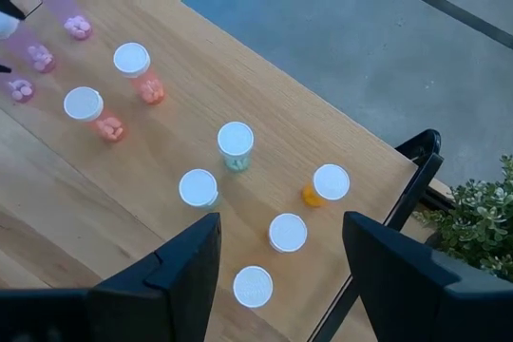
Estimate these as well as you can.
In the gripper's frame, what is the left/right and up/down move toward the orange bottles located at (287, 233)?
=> right 1.0 cm; down 5.9 cm
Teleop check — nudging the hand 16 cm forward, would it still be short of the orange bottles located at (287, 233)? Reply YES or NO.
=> NO
